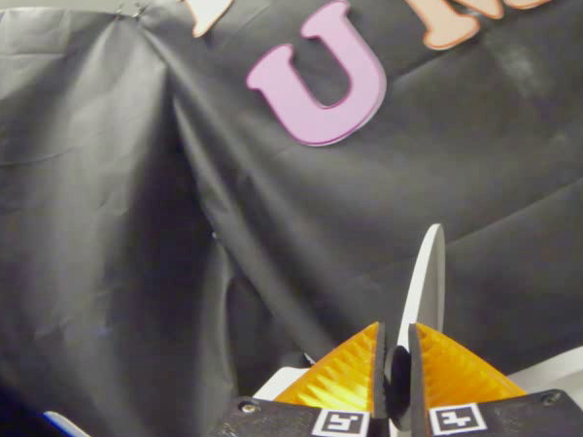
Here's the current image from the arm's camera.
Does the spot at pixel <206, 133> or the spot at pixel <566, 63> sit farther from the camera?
Of the spot at pixel <206, 133> and the spot at pixel <566, 63>, the camera is farther from the spot at pixel <206, 133>.

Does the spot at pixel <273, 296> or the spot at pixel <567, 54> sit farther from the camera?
Of the spot at pixel <273, 296> and the spot at pixel <567, 54>, the camera is farther from the spot at pixel <273, 296>.

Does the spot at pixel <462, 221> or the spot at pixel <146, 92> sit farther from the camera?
Of the spot at pixel <462, 221> and the spot at pixel <146, 92>, the camera is farther from the spot at pixel <146, 92>.

